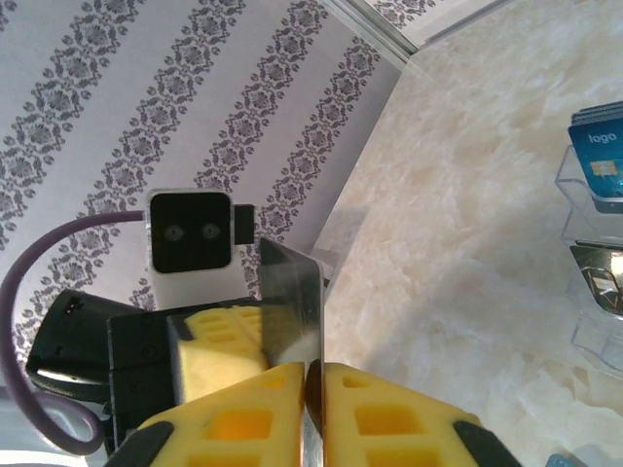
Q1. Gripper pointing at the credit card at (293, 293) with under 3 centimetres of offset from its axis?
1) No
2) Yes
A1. 2

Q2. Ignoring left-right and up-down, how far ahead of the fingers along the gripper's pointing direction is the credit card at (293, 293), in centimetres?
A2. 1.5 centimetres

